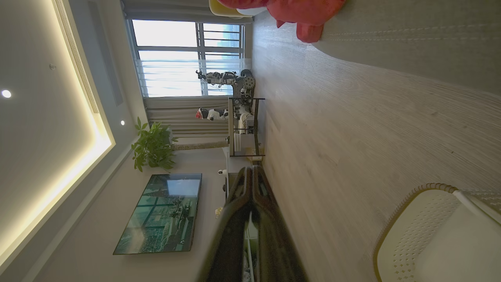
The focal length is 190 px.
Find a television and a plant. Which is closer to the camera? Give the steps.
Television: at (159, 230), depth ≈ 227.8 cm
Plant: at (152, 148), depth ≈ 346.6 cm
Compare the depths: 227.8 < 346.6
Closer to the camera: television
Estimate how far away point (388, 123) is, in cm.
59.2
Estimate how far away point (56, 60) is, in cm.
250.7
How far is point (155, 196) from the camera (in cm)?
273.4
